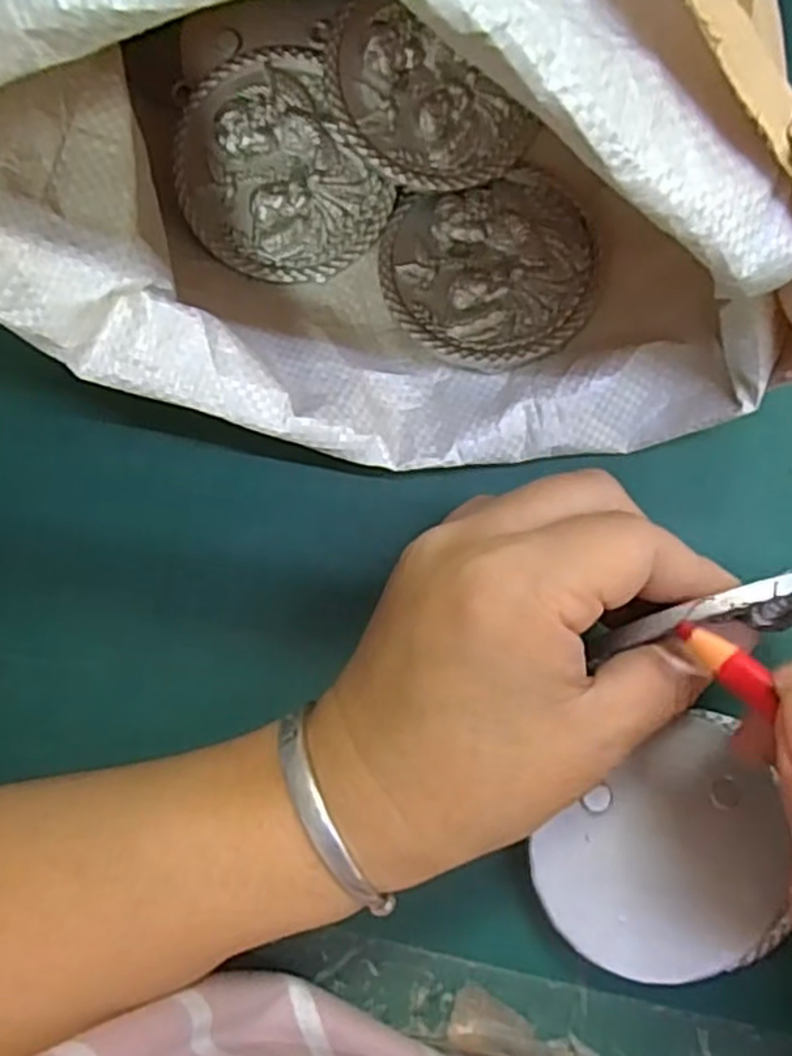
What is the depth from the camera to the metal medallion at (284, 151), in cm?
26.6
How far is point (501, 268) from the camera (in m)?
0.263
